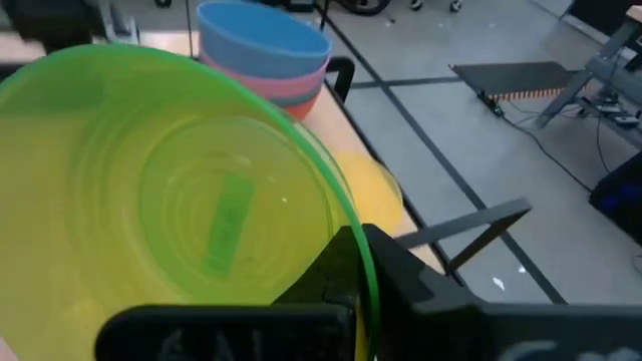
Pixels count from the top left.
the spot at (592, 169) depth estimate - 2.12 m
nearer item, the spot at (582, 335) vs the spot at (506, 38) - the spot at (582, 335)
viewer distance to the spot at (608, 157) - 2.21 m
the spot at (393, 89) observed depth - 2.25 m
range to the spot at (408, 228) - 0.38 m
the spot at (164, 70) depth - 0.10 m
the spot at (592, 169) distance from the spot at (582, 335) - 2.74 m
